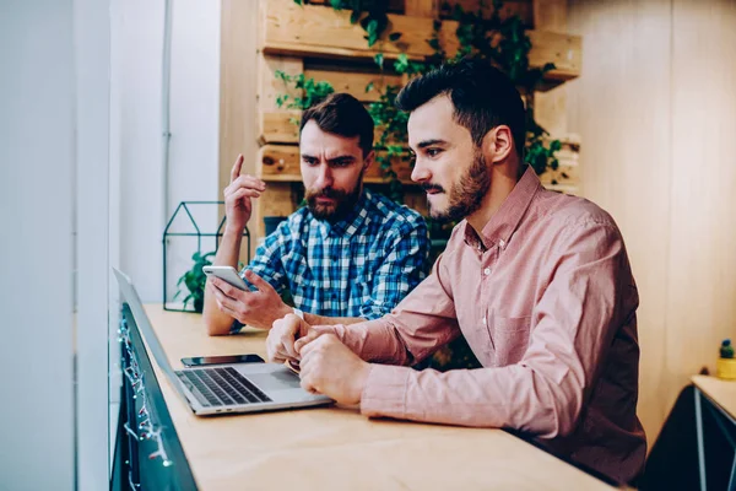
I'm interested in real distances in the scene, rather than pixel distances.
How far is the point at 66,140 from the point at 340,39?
1.98 metres

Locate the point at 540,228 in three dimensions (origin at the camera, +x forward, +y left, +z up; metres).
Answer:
(1.36, -0.35, 0.03)

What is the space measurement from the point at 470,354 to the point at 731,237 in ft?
5.87

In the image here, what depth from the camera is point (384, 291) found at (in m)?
2.02

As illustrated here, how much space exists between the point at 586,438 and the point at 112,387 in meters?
1.72

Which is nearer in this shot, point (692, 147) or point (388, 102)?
point (388, 102)

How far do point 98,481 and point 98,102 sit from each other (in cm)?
87

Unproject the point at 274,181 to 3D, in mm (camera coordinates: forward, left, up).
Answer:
(2936, 414, 284)

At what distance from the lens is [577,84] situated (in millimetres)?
3602

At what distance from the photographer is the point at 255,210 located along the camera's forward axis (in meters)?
2.95

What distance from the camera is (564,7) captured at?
3449mm

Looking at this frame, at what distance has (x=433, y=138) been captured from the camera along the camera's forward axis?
4.98 ft

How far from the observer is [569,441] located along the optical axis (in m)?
1.25

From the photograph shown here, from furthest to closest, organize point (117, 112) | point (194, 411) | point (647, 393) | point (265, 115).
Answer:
point (647, 393) → point (265, 115) → point (117, 112) → point (194, 411)

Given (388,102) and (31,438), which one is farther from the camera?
(388,102)

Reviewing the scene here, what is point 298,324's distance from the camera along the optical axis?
56.3 inches

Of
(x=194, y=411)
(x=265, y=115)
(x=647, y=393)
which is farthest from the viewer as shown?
(x=647, y=393)

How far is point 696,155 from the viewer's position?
3.69 metres

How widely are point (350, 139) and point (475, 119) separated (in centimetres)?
74

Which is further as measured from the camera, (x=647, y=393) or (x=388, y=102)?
(x=647, y=393)

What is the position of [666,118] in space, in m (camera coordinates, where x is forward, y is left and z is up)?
(3.66, -1.65, 0.70)

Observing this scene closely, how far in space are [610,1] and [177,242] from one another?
2615 mm

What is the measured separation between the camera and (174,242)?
3.09 m
